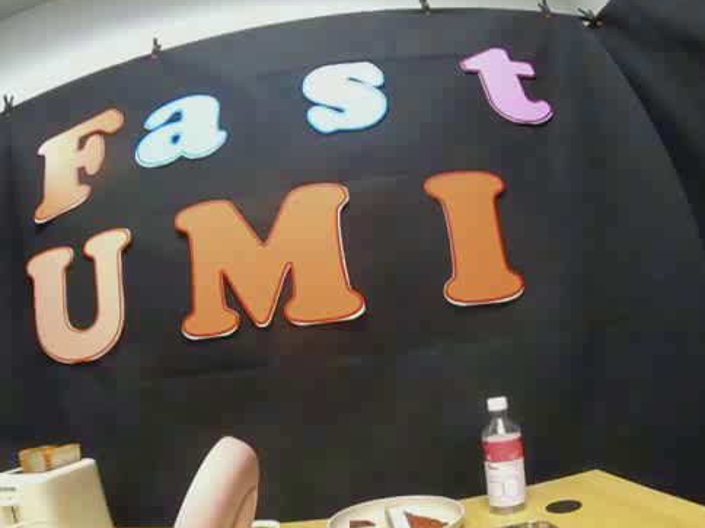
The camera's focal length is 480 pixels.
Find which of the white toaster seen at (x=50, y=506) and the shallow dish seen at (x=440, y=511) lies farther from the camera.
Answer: The shallow dish sits farther back.
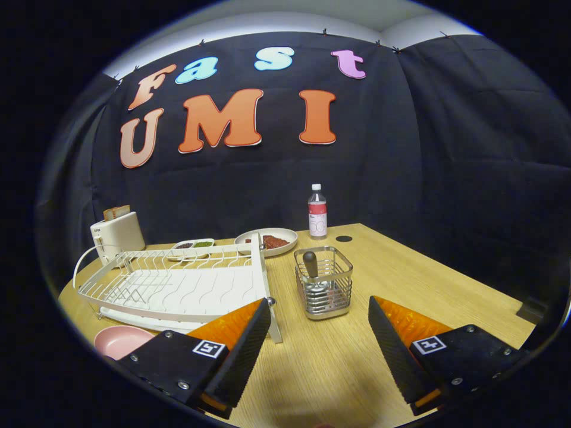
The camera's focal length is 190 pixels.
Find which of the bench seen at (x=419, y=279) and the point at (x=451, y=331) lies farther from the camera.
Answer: The bench seen at (x=419, y=279) sits farther back.
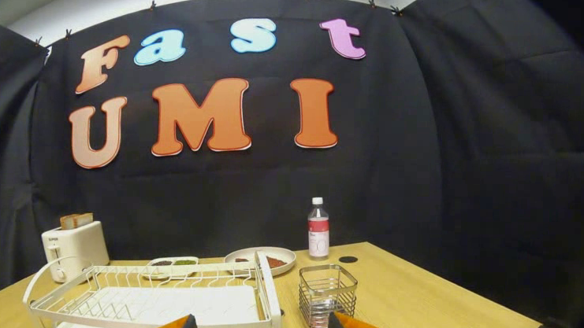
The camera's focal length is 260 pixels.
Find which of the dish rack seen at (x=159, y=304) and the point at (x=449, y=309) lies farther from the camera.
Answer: The dish rack seen at (x=159, y=304) sits farther back.
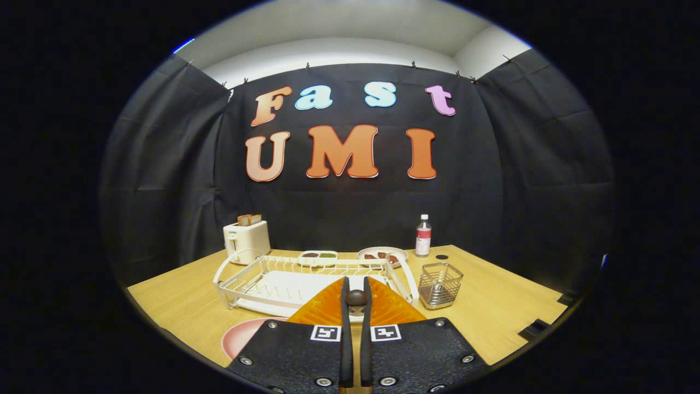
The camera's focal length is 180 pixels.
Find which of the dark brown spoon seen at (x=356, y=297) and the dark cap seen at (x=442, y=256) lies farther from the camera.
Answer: The dark cap sits farther back.
